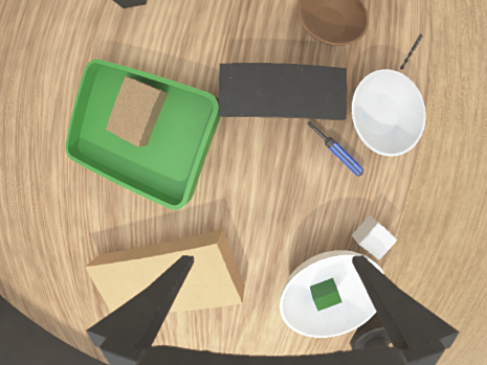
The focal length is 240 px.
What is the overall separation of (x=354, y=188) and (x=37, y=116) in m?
0.556

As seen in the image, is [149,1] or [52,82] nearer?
[149,1]

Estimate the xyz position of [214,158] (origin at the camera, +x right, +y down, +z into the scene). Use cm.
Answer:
(-3.8, -3.1, 31.0)

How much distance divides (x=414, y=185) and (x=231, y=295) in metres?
1.217

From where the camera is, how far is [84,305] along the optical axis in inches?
16.16

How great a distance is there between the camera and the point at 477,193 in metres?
1.029

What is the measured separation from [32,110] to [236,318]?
21.22 inches

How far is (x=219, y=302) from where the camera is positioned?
307 mm

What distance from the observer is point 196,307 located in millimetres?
314

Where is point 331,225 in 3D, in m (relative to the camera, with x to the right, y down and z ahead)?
(0.121, 0.061, 0.315)

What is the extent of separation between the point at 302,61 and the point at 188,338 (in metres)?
0.506

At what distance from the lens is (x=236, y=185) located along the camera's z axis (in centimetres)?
31.5

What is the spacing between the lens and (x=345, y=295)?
0.330m

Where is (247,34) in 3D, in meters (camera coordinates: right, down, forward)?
(0.001, -0.190, 0.270)

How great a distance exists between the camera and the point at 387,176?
292mm

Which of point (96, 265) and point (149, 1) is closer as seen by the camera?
point (149, 1)

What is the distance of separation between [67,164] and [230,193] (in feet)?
0.945

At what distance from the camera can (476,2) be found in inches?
28.46

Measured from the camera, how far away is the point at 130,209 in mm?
339

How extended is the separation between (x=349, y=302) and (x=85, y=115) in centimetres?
50.6
